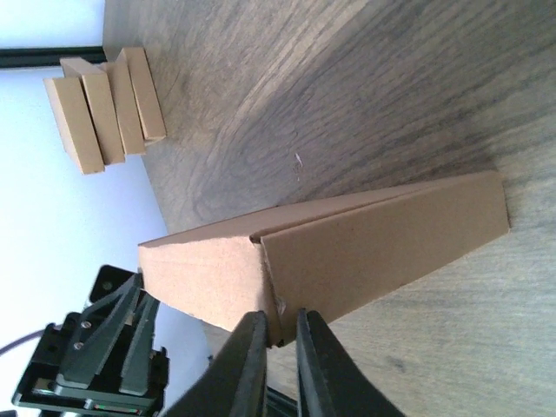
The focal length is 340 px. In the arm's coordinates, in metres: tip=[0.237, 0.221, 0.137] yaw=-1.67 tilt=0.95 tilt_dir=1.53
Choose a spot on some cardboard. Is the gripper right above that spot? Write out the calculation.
Cardboard: pixel (328, 255)
Going straight down, the gripper lands at: (347, 294)
Error right in the image ≈ -0.005 m
Error up in the image ≈ 0.014 m
Image right, in the arm's axes = (cos(yaw), sin(yaw)) = (cos(-1.67), sin(-1.67)) = (-0.099, -0.995)
Image up, in the arm's axes = (-sin(yaw), cos(yaw)) = (0.995, -0.099)
Move = error right × image right + error up × image up = -0.005 × (-0.099, -0.995) + 0.014 × (0.995, -0.099) = (0.014, 0.004) m
Goal = tip + move = (0.237, 0.221) + (0.014, 0.004) = (0.251, 0.225) m
Length of the move = √(0.014² + 0.004²) = 0.015 m
Lined up (within 0.02 m)? 0.015 < 0.02, so yes
